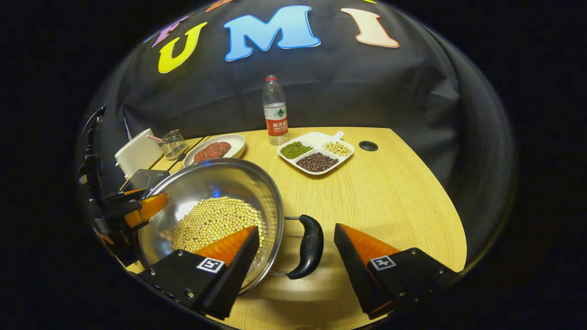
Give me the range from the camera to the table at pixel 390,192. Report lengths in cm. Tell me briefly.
Close to 23.0 centimetres.
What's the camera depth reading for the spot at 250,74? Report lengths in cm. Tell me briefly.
Somewhere near 40.3 centimetres.
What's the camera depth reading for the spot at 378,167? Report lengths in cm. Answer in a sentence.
It's roughly 29.3 centimetres from the lens.
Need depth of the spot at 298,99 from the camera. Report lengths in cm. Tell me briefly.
Approximately 45.4 centimetres.
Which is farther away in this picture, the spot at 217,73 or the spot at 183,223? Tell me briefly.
The spot at 217,73, by depth.
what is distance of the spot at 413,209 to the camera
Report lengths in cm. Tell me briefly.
Roughly 18.7 centimetres from the viewpoint.
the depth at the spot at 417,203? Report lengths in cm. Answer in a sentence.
It's 19.3 centimetres away.
